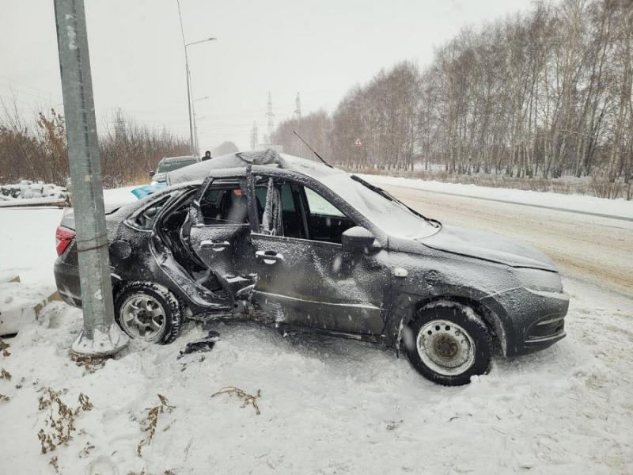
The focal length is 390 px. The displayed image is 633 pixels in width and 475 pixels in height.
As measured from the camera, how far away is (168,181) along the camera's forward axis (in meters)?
4.18

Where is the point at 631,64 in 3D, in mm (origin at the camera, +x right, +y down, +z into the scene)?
(18016, -9878, 22531)

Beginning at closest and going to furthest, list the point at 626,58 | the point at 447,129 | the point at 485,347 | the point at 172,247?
1. the point at 485,347
2. the point at 172,247
3. the point at 626,58
4. the point at 447,129

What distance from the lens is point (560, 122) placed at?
31.5 metres

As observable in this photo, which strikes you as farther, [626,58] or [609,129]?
[609,129]

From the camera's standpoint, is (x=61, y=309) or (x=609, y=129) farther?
(x=609, y=129)

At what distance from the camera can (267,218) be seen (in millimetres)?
3641

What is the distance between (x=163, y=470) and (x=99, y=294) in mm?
1570

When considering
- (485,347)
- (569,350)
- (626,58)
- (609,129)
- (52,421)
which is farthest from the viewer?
(609,129)

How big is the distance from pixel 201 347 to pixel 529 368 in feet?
9.24

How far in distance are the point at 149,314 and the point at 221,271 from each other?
83 cm

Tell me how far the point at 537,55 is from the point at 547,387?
3827cm

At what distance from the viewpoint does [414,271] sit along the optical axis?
3047 mm

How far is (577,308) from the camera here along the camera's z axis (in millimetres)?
4461

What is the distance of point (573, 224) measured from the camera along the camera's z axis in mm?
9906

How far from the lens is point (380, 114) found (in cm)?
5512

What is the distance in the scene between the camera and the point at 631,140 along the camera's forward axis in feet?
83.8

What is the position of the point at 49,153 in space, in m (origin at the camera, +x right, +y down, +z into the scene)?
(-10.92, -3.45, 16.12)

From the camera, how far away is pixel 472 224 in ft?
32.7

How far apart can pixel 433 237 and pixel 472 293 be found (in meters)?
0.67

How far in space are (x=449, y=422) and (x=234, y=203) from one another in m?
2.62

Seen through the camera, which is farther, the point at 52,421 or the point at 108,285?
the point at 108,285

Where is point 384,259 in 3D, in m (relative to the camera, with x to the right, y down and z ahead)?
(0.54, 0.17, 3.13)
